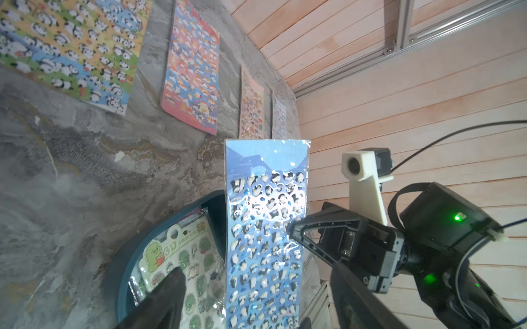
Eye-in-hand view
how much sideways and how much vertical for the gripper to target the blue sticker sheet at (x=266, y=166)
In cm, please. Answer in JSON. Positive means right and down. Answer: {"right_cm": 0.7, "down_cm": -1.1}
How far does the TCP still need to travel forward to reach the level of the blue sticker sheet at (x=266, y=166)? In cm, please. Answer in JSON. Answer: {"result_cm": 9.3}
